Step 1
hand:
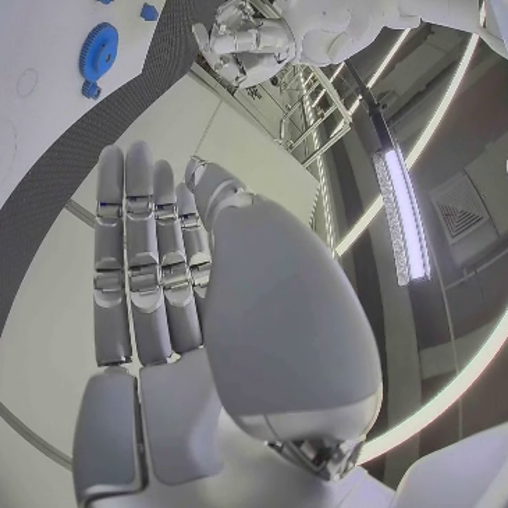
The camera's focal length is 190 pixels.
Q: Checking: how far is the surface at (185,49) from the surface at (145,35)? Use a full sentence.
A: Taking depth into account, the surface at (185,49) and the surface at (145,35) are 0.289 m apart.
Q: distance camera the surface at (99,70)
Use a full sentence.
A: In camera coordinates, the surface at (99,70) has a depth of 0.130 m.
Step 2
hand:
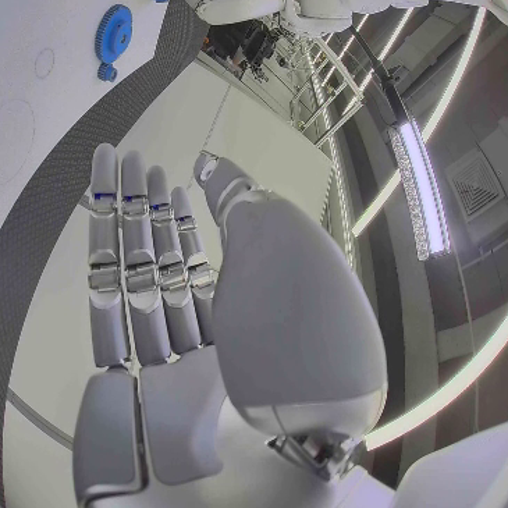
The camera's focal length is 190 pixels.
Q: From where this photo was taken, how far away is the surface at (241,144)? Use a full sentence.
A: The camera sees the surface at (241,144) at a depth of 1.223 m.
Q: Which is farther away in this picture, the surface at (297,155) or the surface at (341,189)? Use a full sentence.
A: When the surface at (297,155) and the surface at (341,189) are compared by camera distance, the farther is the surface at (341,189).
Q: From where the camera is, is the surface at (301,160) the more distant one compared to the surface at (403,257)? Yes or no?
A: no
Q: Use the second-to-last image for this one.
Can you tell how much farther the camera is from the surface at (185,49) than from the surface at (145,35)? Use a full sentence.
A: With the surface at (145,35) set to zero depth, the surface at (185,49) sits at 0.210 m.
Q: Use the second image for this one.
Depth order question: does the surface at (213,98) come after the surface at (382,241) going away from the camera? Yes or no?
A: no
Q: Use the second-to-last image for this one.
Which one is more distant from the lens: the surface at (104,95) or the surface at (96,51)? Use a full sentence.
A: Comparing the surface at (96,51) and the surface at (104,95), the more distant object is the surface at (104,95).
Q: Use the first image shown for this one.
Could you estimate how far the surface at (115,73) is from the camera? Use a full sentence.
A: The range from the camera to the surface at (115,73) is 0.188 m.
